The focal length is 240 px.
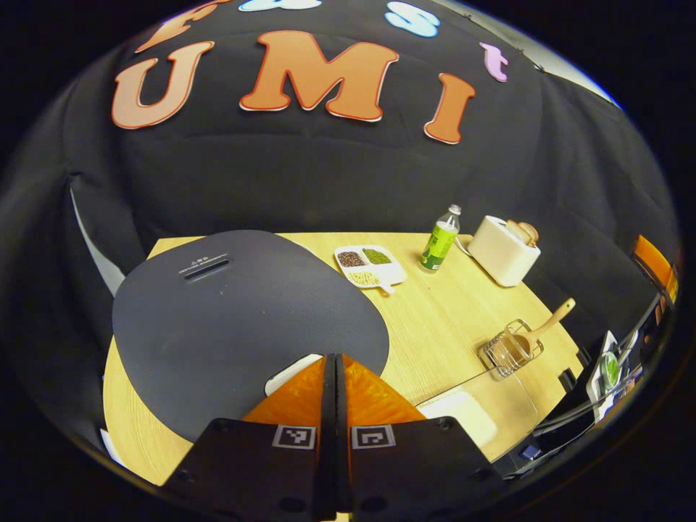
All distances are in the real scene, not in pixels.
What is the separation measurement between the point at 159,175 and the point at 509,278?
3.500 ft

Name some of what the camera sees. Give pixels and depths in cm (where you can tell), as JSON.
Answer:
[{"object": "green bottle", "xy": [439, 240], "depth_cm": 54.1}, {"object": "white button", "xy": [288, 373]}, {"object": "white toaster", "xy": [503, 250], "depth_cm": 58.4}, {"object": "wooden table", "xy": [438, 326], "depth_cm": 44.0}, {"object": "wooden spoon", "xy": [547, 323]}, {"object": "rice cooker", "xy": [243, 318], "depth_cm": 17.1}]

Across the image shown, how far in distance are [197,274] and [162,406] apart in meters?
0.150

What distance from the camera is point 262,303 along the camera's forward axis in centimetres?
18.8

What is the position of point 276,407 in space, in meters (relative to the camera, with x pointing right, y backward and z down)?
(-0.031, -0.083, 0.077)

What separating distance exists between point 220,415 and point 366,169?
67.3 cm

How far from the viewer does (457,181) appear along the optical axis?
2.365ft

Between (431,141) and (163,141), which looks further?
(431,141)

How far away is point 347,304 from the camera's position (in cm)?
20.5

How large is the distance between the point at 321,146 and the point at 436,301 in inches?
20.65

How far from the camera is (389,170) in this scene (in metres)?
0.635

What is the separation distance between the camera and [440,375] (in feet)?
1.097

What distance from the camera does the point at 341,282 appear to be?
0.227m

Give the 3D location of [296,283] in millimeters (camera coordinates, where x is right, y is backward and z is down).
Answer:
(-49, -215, 25)

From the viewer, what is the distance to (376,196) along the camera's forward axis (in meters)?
0.690

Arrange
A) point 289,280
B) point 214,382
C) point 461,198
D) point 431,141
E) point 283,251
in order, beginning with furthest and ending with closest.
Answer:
1. point 461,198
2. point 431,141
3. point 283,251
4. point 289,280
5. point 214,382

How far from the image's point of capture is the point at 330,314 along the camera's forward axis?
0.631 feet

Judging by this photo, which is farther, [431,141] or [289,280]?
[431,141]
